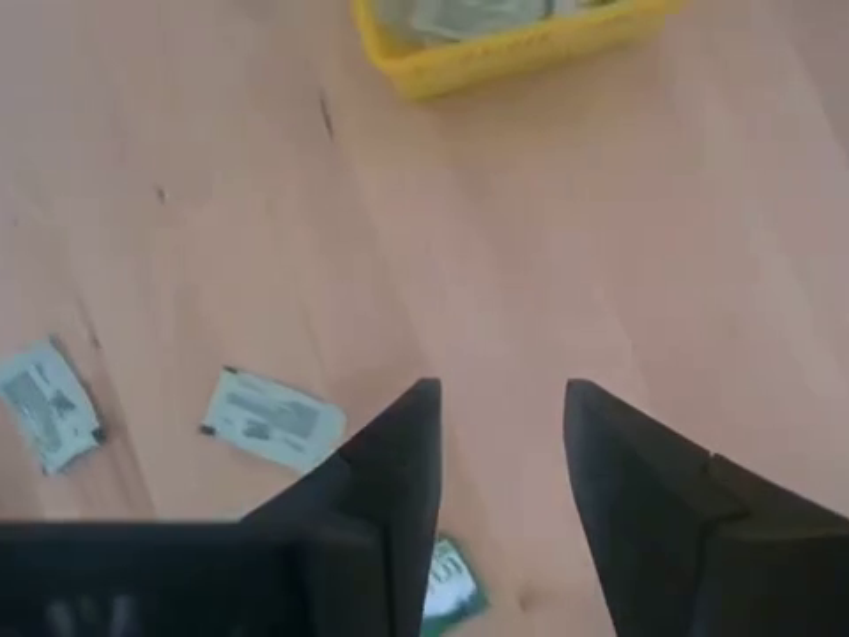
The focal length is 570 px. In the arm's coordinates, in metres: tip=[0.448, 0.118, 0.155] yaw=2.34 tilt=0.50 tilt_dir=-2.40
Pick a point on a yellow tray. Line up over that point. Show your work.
Yellow tray: pixel (428, 71)
Spot straight below the gripper: (455, 402)
Error right in the picture ≈ -0.013 m
Error up in the picture ≈ 0.136 m
Picture right, in the arm's axes = (cos(yaw), sin(yaw)) = (cos(2.34), sin(2.34)) = (-0.696, 0.718)
Picture up, in the arm's axes = (-sin(yaw), cos(yaw)) = (-0.718, -0.696)
Move = error right × picture right + error up × picture up = -0.013 × (-0.696, 0.718) + 0.136 × (-0.718, -0.696) = (-0.089, -0.104) m
New position = tip + move = (0.448, 0.118) + (-0.089, -0.104) = (0.359, 0.014) m
Length of the move = √((-0.089)² + (-0.104)²) = 0.137 m
Lined up to begin with (within 0.02 m)? 0.137 ≥ 0.02, so no
